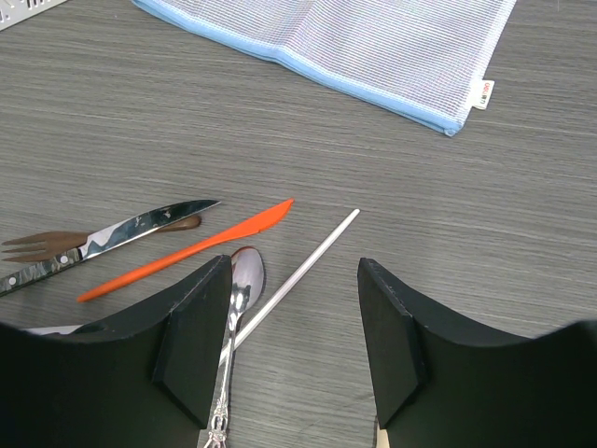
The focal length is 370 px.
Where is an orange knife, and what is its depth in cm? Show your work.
Location: (268, 218)
Endpoints: (87, 301), (289, 209)
Apparent size = sqrt((289 - 87)^2 + (301 - 209)^2) = 222 px
Physical size: about 17.7 cm
Depth = focal length * physical size / apparent size = 370 * 17.7 / 222 = 29.5 cm
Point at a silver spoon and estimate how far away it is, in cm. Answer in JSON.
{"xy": [247, 263], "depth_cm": 28.7}
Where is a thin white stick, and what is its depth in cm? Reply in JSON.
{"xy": [324, 246], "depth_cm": 28.5}
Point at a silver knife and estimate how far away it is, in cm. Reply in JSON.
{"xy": [144, 224], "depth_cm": 28.9}
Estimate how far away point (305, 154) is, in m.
0.303
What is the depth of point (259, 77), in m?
0.322
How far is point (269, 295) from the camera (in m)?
0.281
